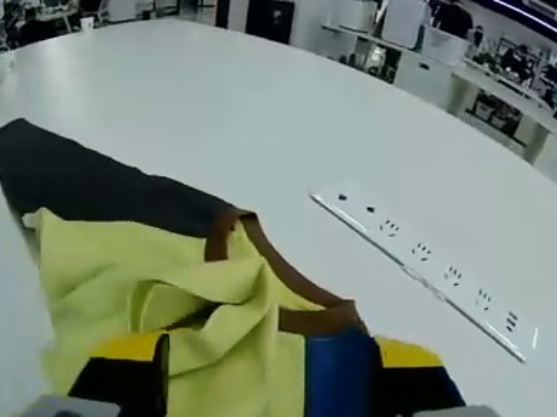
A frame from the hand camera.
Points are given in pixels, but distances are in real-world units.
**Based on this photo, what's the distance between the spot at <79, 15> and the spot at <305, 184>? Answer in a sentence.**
They're about 5001 millimeters apart.

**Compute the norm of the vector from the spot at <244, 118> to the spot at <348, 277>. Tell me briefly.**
Roughly 302 millimeters in a straight line.

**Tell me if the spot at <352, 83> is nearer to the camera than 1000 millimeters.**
yep

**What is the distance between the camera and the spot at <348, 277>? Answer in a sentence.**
The depth is 248 millimeters.

